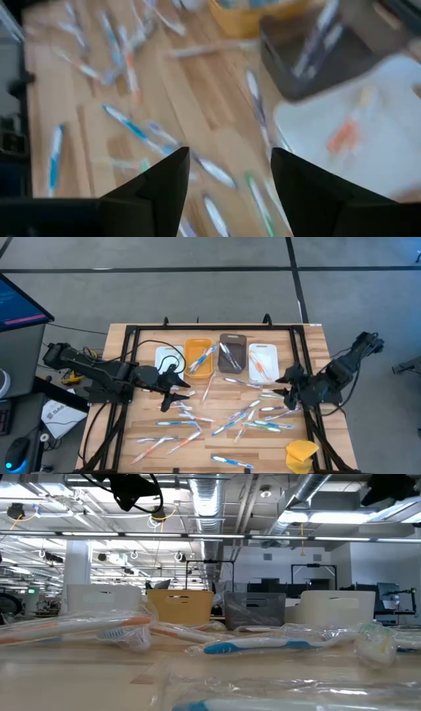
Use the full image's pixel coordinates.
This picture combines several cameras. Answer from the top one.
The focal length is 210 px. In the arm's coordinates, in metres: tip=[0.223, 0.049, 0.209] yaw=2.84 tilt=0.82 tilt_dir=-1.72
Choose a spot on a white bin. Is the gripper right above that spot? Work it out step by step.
White bin: pixel (368, 138)
Where the gripper would land: (242, 198)
Offset right in the picture ≈ 0.190 m
Offset up in the picture ≈ 0.081 m
Picture right, in the arm's axes = (cos(yaw), sin(yaw)) = (cos(2.84), sin(2.84)) = (-0.955, 0.297)
Picture up, in the arm's axes = (-sin(yaw), cos(yaw)) = (-0.297, -0.955)
Move = offset right × picture right + offset up × picture up = 0.190 × (-0.955, 0.297) + 0.081 × (-0.297, -0.955) = (-0.206, -0.021) m
Target = tip + move = (0.223, 0.049) + (-0.206, -0.021) = (0.017, 0.028) m
Distance to move = √((-0.206)² + (-0.021)²) = 0.207 m
Lined up (within 0.02 m)? 0.207 ≥ 0.02, so no
